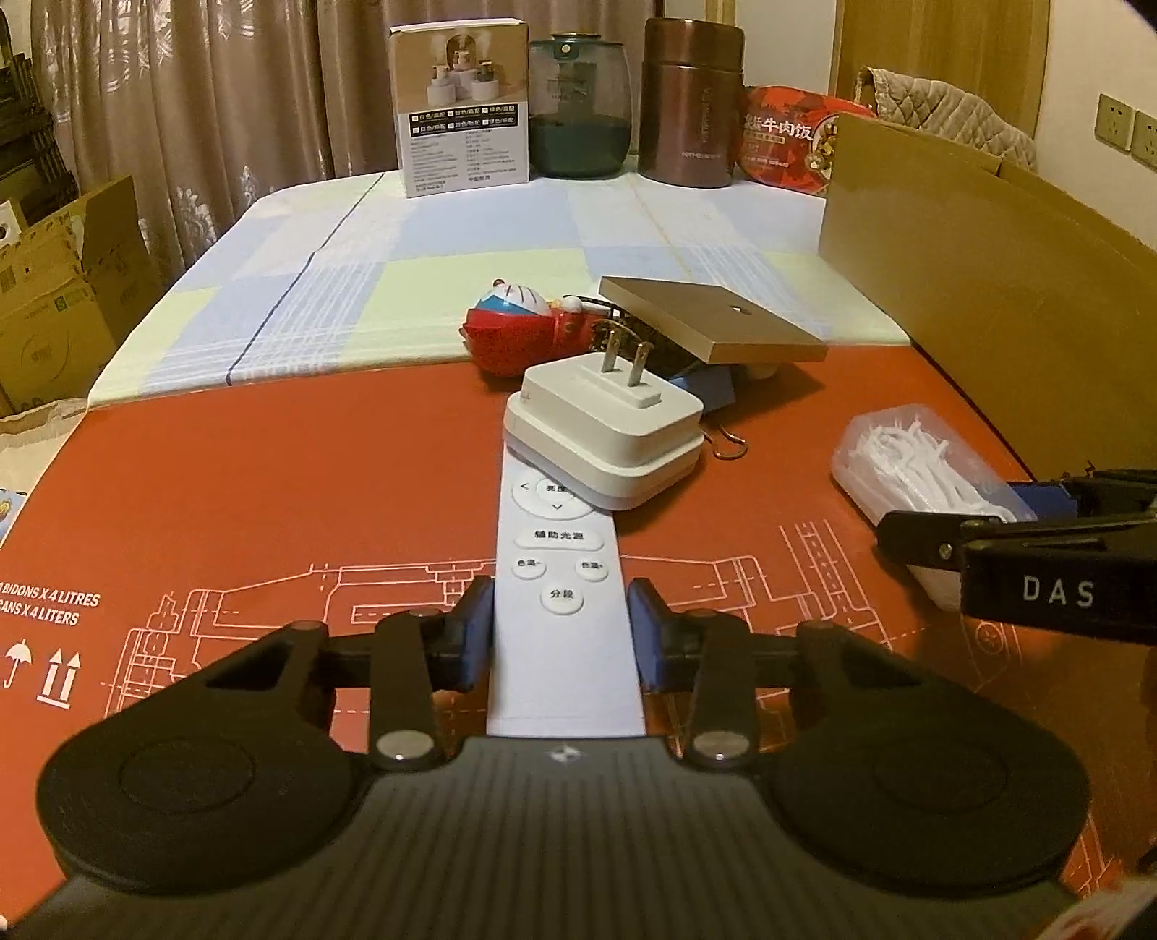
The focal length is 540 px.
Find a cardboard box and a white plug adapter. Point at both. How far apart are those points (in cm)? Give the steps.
Cardboard box: at (974, 298), depth ~ 23.3 cm
White plug adapter: at (608, 429), depth ~ 17.8 cm
Offset across the image ~ 23.5 cm
Depth offset = 23.3 - 17.8 = 5.5 cm
Straight-line distance = sqrt(offset across the image**2 + depth offset**2) = sqrt(23.5**2 + 5.5**2) = 24.1 cm
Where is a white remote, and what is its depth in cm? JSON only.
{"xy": [544, 562], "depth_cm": 16.1}
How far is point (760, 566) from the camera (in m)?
0.18
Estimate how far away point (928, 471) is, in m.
0.17
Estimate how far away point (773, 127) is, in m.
0.51
